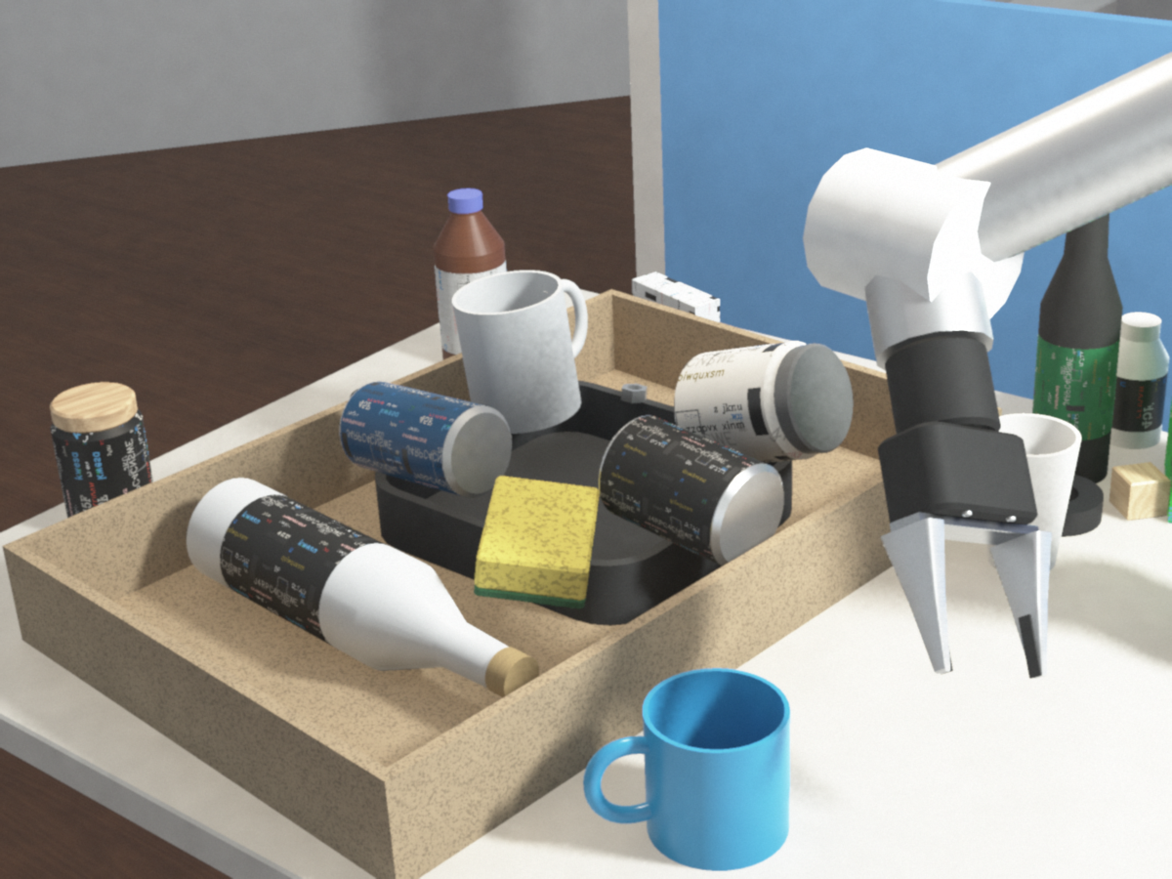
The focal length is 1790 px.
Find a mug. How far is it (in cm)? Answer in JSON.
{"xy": [522, 346], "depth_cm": 134.7}
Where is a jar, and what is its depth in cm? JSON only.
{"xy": [99, 444], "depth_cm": 133.0}
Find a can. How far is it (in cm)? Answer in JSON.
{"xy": [426, 439], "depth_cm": 124.7}
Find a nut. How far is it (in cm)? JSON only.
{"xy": [634, 393], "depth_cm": 141.7}
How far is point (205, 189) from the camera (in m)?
4.272
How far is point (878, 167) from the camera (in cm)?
100.2
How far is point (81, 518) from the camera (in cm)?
123.7
